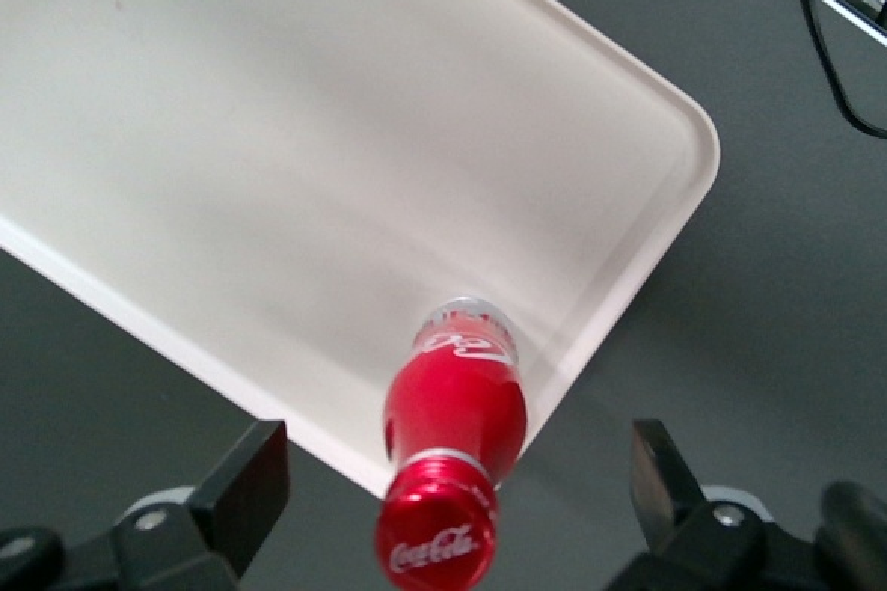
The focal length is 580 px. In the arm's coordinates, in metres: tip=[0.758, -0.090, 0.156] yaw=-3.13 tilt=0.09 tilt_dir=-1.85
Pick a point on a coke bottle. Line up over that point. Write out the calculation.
Coke bottle: pixel (453, 410)
Where the gripper would land: (458, 387)
Gap right in the image ≈ -0.002 m
Gap up in the image ≈ -0.005 m
Image right, in the arm's axes = (cos(yaw), sin(yaw)) = (cos(-3.13), sin(-3.13)) = (-1.000, -0.012)
Image up, in the arm's axes = (-sin(yaw), cos(yaw)) = (0.012, -1.000)
Move = gap right · image right + gap up · image up = -0.002 · (-1.000, -0.012) + (-0.005) · (0.012, -1.000) = (0.002, 0.005) m
New position = tip + move = (0.758, -0.090) + (0.002, 0.005) = (0.760, -0.085) m
Distance to move = √(0.002² + 0.005²) = 0.005 m
Lined up before moving (within 0.02 m)? 0.005 < 0.02, so yes
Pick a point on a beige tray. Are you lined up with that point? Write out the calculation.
Beige tray: pixel (302, 124)
Where the gripper would land: (458, 387)
Gap right in the image ≈ -0.084 m
Gap up in the image ≈ 0.104 m
Image right, in the arm's axes = (cos(yaw), sin(yaw)) = (cos(-3.13), sin(-3.13)) = (-1.000, -0.012)
Image up, in the arm's axes = (-sin(yaw), cos(yaw)) = (0.012, -1.000)
Move = gap right · image right + gap up · image up = -0.084 · (-1.000, -0.012) + 0.104 · (0.012, -1.000) = (0.085, -0.103) m
New position = tip + move = (0.758, -0.090) + (0.085, -0.103) = (0.843, -0.193) m
Distance to move = √(0.085² + (-0.103)²) = 0.134 m
Lined up (within 0.02 m)? 0.134 ≥ 0.02, so no
